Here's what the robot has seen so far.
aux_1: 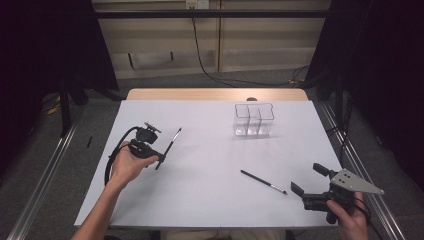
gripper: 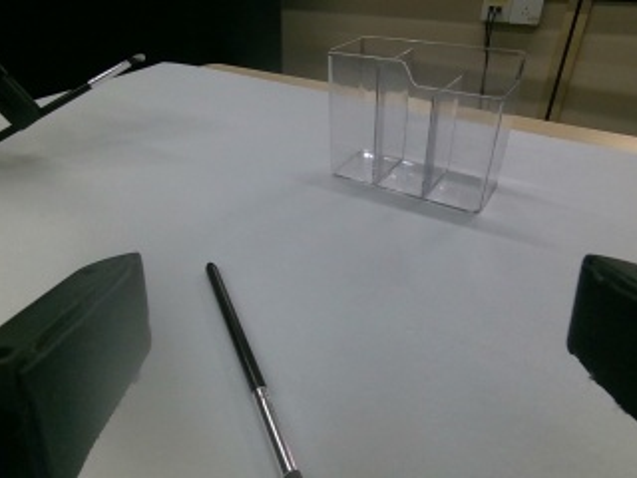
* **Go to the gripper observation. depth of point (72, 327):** 6.3 centimeters
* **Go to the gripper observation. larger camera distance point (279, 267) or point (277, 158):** Point (277, 158)
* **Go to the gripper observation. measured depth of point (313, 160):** 39.0 centimeters
